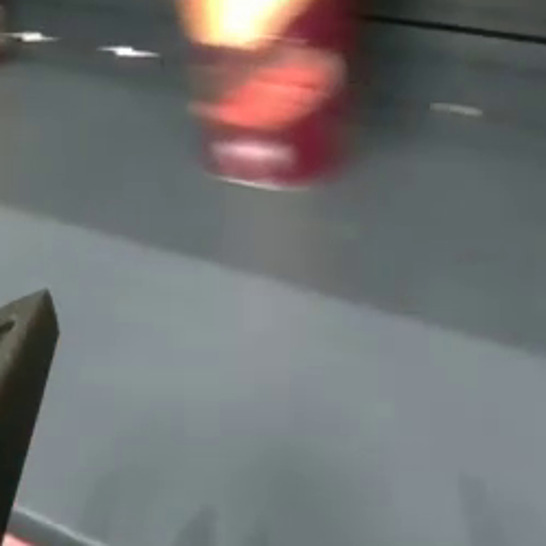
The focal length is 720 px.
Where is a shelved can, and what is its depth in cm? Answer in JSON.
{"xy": [273, 66], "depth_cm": 33.2}
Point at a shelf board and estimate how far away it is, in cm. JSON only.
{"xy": [314, 384], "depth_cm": 26.2}
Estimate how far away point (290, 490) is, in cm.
22.6
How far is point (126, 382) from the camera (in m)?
0.262
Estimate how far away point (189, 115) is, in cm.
43.7
